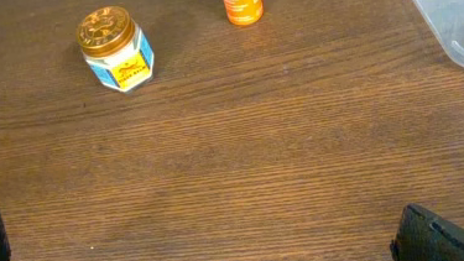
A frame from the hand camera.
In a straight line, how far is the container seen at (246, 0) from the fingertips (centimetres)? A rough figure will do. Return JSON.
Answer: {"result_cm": 22}
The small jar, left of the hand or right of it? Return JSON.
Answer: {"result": "left"}
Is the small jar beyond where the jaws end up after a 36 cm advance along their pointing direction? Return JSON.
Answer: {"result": false}
